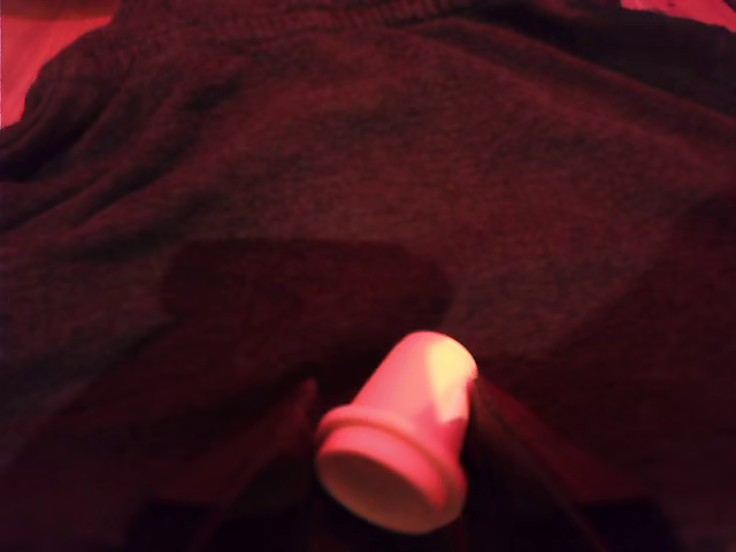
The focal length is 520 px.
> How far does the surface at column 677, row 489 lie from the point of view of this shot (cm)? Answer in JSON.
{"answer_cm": 13.2}
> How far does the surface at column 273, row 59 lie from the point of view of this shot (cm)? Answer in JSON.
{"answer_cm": 20.2}
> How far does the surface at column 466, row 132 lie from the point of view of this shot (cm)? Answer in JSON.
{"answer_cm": 19.8}
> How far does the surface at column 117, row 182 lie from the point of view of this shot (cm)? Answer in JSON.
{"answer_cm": 17.4}
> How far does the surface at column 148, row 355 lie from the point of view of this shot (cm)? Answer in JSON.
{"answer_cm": 15.3}
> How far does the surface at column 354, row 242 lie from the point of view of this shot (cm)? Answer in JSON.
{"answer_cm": 17.4}
